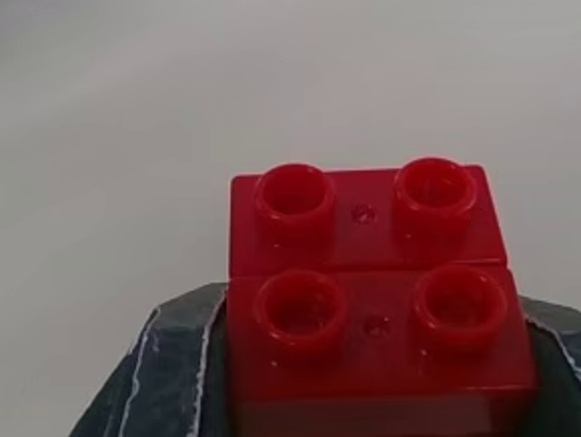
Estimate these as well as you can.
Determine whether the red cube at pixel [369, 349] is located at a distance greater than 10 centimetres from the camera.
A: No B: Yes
A
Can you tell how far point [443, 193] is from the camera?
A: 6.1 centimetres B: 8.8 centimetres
B
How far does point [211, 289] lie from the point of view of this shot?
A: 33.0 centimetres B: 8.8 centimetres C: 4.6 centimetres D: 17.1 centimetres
B
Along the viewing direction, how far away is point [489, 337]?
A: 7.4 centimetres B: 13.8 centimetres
A
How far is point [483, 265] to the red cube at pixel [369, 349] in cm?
1.6 centimetres
